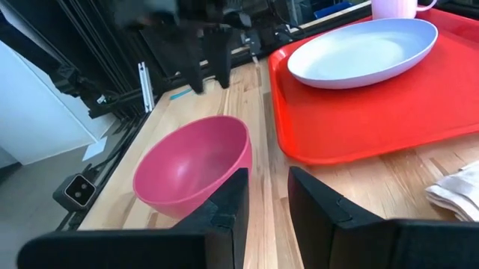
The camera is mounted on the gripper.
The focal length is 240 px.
Looking down the gripper's axis, how far ahead of the tips is the cloth napkin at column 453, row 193?
Answer:
7.3cm
In this picture, how far from the camera is the red tray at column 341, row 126?
Answer:
34.9cm
Looking at the image, how far left or right of the fingertips is the red tray?
Answer:
12.8cm right
Q: in the gripper's frame, how should the end effector translate to align with the cloth napkin?
Answer:
16.0cm right, 6.0cm down
